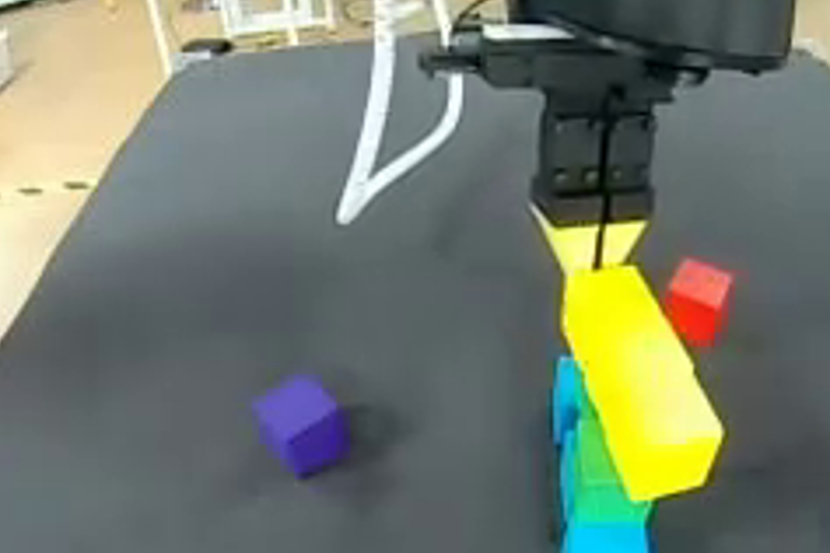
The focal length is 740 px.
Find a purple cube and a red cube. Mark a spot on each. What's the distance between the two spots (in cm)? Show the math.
Purple cube: pixel (302, 421), depth ≈ 33.0 cm
Red cube: pixel (698, 285), depth ≈ 37.7 cm
Gap in the image plane ≈ 21.4 cm
Depth gap = 37.7 − 33.0 = 4.7 cm
Total distance = √(gap in the image plane² + depth gap²) = √(21.4² + 4.7²) = 21.9 cm
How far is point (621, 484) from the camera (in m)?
0.255
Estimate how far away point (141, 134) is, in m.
0.609
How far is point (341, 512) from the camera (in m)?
0.329
